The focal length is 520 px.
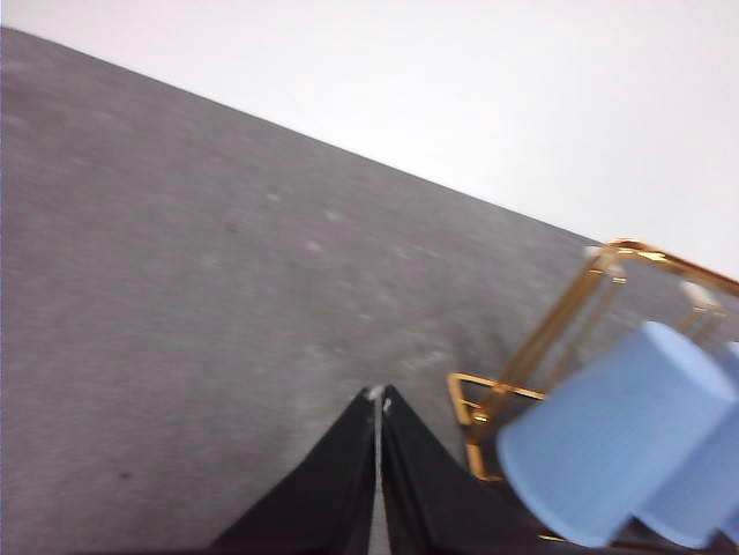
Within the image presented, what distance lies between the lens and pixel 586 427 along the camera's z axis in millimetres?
279

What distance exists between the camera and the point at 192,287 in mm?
388

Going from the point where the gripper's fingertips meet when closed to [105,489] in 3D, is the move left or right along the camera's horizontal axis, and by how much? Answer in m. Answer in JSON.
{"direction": "left", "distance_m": 0.132}

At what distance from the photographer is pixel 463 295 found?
1.766 ft

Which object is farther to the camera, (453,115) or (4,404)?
(453,115)

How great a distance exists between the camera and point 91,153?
472 mm

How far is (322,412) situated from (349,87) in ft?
1.528

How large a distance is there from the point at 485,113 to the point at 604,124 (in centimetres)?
16.8

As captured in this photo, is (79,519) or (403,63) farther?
(403,63)

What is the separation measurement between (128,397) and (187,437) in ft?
0.135

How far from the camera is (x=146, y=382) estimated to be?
0.309 m

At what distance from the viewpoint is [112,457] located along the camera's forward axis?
267mm

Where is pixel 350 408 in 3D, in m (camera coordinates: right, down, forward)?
(-0.006, 0.027, 0.109)

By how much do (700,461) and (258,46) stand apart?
23.90 inches

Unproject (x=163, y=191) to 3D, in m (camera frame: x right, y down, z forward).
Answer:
(-0.191, -0.077, 0.469)

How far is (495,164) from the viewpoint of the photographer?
74.7cm

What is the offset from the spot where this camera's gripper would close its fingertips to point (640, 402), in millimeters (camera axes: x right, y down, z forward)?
(130, 33, 141)

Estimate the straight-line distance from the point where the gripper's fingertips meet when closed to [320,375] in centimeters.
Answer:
25.3

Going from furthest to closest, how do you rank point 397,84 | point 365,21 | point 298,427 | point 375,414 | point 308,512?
point 397,84, point 365,21, point 298,427, point 375,414, point 308,512

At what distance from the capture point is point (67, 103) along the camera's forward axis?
523 millimetres

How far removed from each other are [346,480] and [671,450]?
24.4 centimetres

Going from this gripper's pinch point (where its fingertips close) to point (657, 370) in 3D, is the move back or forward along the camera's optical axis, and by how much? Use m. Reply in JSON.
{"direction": "forward", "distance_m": 0.138}

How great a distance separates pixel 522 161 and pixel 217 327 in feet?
1.756

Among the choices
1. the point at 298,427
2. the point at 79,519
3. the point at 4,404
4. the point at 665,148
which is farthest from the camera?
the point at 665,148

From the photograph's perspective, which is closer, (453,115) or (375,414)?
(375,414)

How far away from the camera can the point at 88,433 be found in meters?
0.272

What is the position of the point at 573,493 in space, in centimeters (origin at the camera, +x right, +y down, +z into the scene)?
(10.4, 11.4, 28.0)
